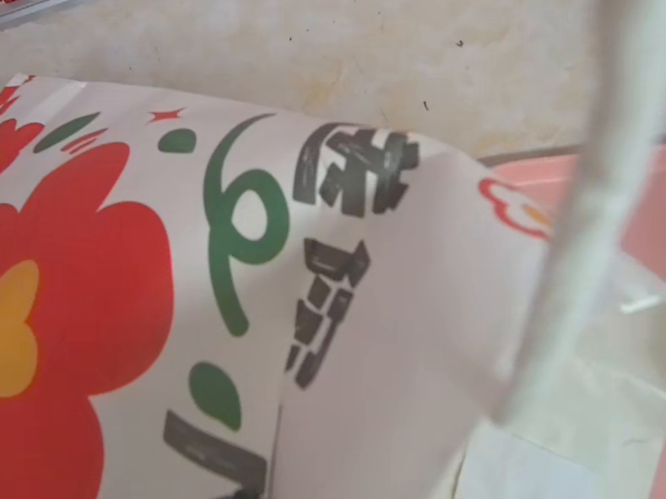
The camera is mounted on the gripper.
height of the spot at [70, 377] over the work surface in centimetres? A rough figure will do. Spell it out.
sixteen centimetres
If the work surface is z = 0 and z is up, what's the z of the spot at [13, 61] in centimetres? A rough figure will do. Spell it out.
zero centimetres
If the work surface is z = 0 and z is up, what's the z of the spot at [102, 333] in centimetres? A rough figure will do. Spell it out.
sixteen centimetres
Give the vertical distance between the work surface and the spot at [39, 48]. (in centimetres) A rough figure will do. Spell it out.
zero centimetres
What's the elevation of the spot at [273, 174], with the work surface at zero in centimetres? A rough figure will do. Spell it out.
seventeen centimetres
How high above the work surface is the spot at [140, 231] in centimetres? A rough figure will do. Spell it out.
seventeen centimetres
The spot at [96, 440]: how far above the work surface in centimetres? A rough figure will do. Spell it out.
sixteen centimetres
